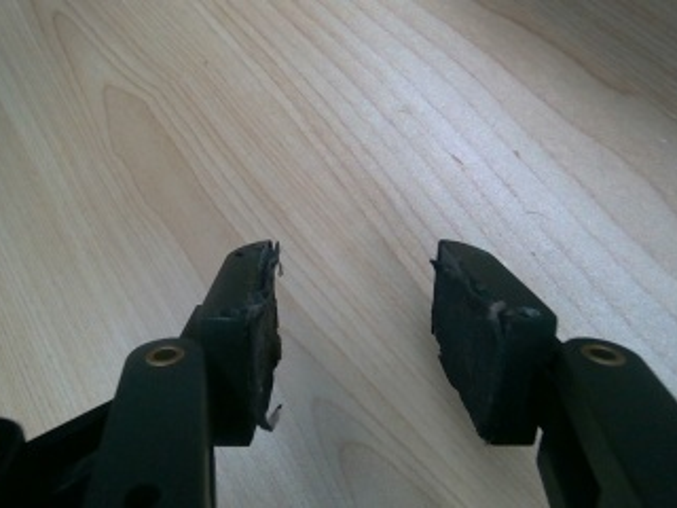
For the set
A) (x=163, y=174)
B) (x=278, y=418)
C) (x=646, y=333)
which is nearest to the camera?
(x=646, y=333)

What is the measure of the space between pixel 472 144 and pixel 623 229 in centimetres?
4.8

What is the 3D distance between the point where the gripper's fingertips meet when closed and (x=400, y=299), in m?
0.033

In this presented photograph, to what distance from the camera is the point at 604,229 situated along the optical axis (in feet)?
0.428

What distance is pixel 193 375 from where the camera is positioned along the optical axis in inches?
2.60

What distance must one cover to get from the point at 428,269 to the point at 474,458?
0.176 feet

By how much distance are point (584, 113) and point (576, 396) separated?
104mm

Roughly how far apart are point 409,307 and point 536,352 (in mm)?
67

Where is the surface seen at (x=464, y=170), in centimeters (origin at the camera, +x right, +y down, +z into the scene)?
(3.9, -2.6, 14.4)

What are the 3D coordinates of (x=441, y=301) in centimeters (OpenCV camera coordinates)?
(2.2, 1.0, 10.1)

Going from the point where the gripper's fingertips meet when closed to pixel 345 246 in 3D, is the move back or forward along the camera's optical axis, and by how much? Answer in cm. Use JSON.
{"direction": "forward", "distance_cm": 3.7}

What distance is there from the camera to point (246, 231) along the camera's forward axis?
0.160 m

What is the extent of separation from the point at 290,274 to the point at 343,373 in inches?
1.44

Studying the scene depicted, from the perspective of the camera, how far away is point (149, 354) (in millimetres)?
71

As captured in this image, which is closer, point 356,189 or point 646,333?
point 646,333

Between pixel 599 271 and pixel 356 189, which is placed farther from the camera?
pixel 356 189

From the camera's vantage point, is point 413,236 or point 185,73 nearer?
point 413,236

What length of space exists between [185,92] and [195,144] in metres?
0.025

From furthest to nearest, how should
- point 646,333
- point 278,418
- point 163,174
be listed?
1. point 163,174
2. point 278,418
3. point 646,333

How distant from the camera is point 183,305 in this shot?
0.161 m

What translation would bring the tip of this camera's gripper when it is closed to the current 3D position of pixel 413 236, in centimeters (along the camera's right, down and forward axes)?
(1.9, -1.2, 3.2)

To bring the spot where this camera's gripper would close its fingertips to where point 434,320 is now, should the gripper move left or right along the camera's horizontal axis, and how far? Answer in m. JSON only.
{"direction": "right", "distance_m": 0.021}

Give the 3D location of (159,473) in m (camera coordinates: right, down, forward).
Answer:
(-0.020, 0.024, 0.050)

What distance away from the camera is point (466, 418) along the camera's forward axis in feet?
0.423

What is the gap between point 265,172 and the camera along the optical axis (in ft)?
0.536

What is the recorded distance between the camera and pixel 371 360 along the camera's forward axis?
5.49 inches

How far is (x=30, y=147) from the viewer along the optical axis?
0.200 meters
